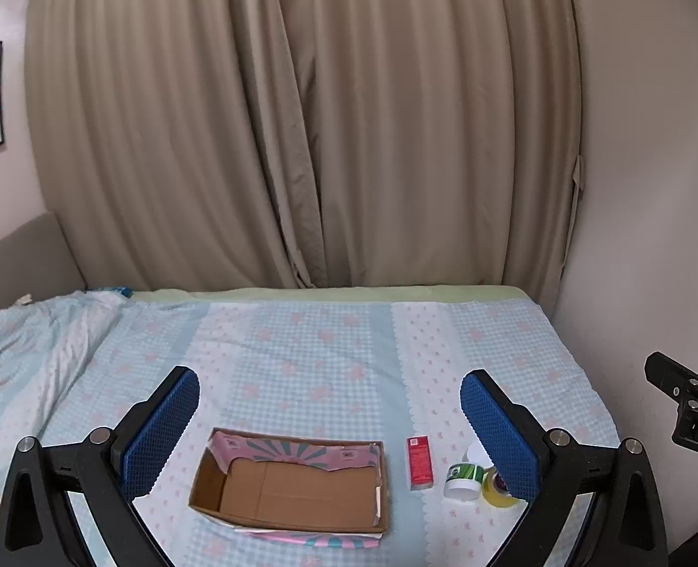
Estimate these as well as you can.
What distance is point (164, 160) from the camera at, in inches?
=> about 33.1 in
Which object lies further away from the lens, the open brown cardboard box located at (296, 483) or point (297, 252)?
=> point (297, 252)
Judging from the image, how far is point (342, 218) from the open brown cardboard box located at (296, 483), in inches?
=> about 30.8 in
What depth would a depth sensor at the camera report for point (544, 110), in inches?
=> about 29.6 in
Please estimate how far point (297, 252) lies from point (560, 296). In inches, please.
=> about 38.7 in
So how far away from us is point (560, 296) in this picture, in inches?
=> about 38.3 in
